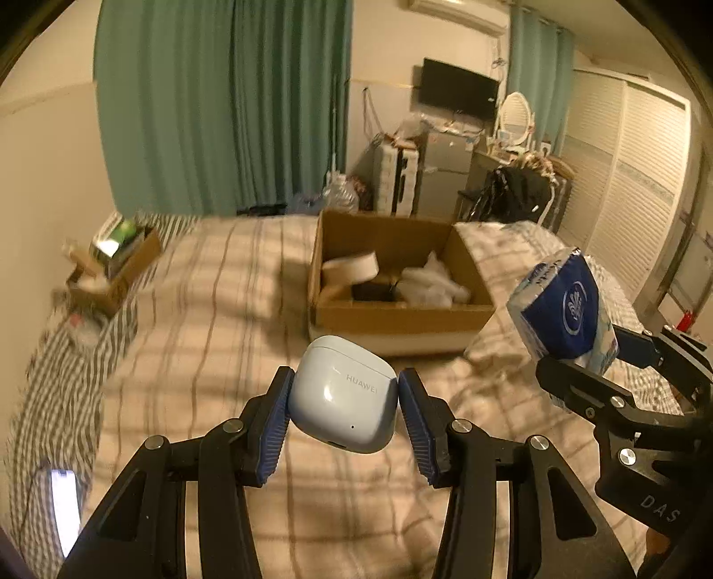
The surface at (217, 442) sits 66 mm from the camera.
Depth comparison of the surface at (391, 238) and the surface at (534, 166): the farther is the surface at (534, 166).
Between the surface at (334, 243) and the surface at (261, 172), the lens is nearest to the surface at (334, 243).
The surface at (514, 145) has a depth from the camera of 1758 mm.
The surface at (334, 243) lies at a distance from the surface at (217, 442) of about 378 mm.
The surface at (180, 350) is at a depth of 259 mm.
